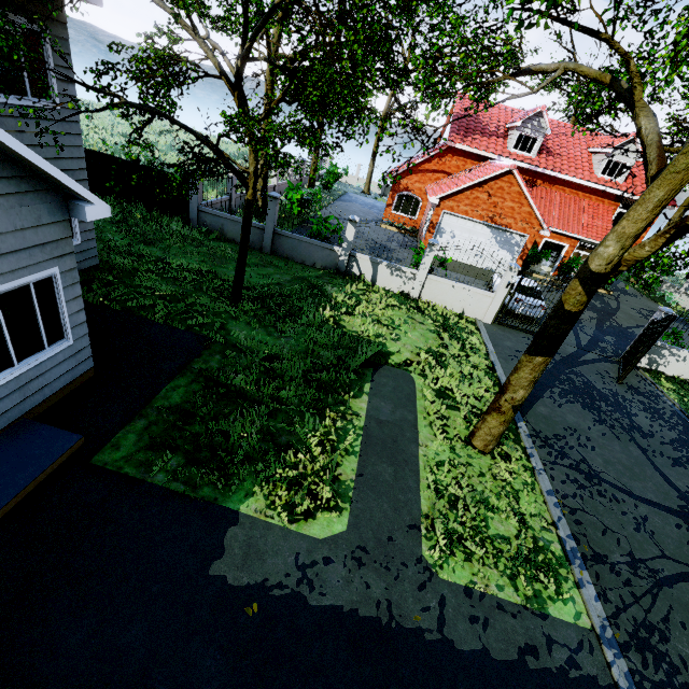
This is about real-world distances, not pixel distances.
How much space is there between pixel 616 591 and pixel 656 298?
104ft

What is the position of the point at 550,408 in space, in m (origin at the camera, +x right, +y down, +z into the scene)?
(6.11, 1.90, 10.21)

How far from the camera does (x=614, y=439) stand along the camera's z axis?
9633 millimetres

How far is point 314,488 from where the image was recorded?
233 inches

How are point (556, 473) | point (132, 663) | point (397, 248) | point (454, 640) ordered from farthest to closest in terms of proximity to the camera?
1. point (397, 248)
2. point (556, 473)
3. point (454, 640)
4. point (132, 663)

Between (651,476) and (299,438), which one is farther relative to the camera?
(651,476)

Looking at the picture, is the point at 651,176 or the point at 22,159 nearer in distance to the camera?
the point at 22,159

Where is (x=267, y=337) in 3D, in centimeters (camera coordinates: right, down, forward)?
(-207, -19, 927)

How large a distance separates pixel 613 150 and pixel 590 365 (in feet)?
57.2

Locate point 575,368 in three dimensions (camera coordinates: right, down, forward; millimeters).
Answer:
(8704, 913, 12984)

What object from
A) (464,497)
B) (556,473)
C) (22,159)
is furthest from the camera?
(556,473)

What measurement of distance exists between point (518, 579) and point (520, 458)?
10.1 ft

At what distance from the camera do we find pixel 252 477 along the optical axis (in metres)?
5.73

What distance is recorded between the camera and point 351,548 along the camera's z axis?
523 centimetres

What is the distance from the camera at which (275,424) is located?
6.80 m

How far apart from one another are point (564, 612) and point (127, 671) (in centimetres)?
597

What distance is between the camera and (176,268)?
11219mm

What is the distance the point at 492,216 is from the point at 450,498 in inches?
704

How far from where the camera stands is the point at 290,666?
3926 millimetres

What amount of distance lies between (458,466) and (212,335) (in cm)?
647

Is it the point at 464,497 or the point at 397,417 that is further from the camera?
the point at 397,417

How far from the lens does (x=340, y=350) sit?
31.0 feet

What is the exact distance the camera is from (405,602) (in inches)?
189
